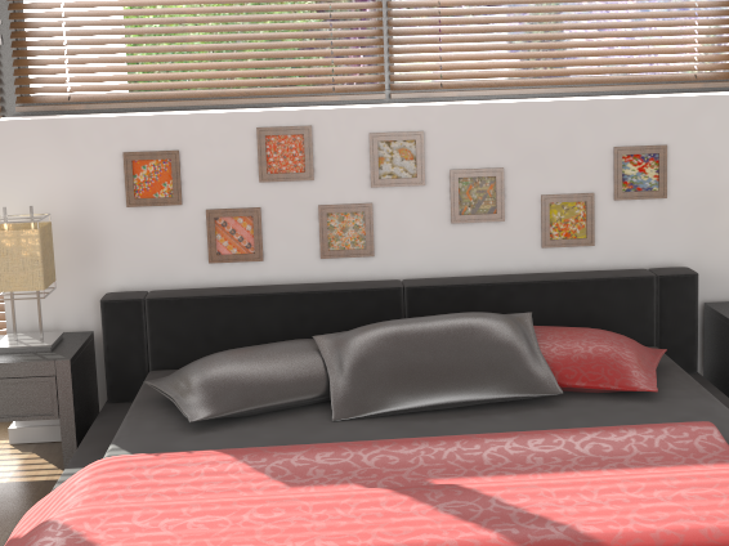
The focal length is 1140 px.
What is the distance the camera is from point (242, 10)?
170 inches

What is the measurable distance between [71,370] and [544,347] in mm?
1565

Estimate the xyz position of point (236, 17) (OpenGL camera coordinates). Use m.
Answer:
(-0.49, 0.98, -4.34)

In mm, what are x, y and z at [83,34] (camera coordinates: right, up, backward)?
(-1065, 905, -4323)

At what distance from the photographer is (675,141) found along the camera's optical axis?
4214mm

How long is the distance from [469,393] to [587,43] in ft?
5.47

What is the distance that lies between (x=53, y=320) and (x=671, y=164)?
7.76 feet

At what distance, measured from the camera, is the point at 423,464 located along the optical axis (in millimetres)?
2980

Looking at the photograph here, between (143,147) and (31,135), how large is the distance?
40 cm

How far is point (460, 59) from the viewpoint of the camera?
4.39 meters

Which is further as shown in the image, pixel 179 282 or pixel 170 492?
pixel 179 282

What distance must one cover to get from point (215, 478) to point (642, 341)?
187cm

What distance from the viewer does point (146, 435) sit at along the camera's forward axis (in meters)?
3.38

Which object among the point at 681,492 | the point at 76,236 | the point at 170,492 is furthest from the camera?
the point at 76,236

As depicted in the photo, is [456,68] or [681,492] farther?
[456,68]

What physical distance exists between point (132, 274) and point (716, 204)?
7.22ft

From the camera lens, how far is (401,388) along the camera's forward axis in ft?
11.4

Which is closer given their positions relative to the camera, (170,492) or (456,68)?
(170,492)

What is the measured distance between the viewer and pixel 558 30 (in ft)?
14.4

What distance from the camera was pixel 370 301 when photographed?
4093 mm

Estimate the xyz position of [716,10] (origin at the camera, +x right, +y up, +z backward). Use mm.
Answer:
(1383, 1029, -4413)

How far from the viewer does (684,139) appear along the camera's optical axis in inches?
166

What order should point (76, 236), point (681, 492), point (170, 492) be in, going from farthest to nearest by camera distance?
point (76, 236) → point (170, 492) → point (681, 492)
